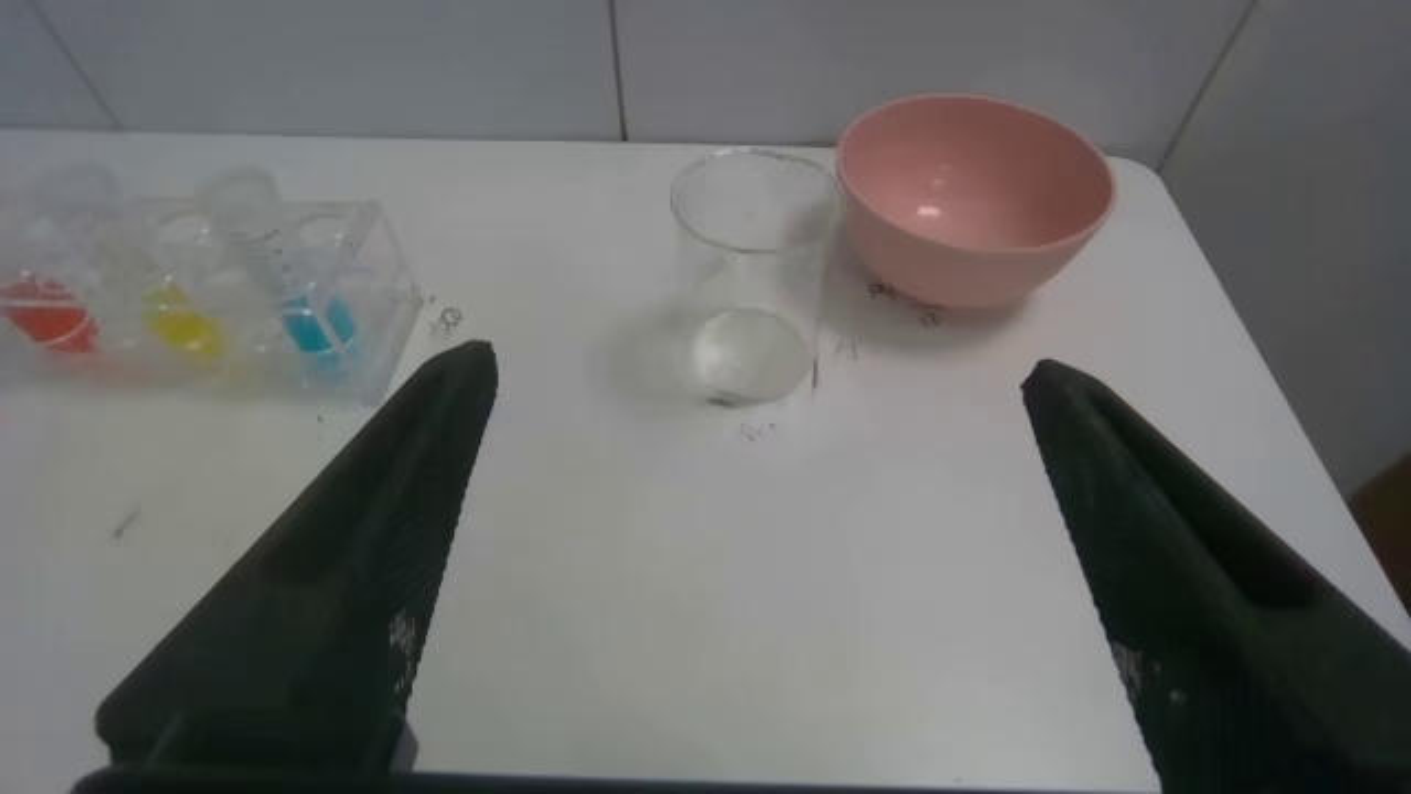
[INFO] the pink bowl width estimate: 5.6 inches
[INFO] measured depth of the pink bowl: 17.6 inches
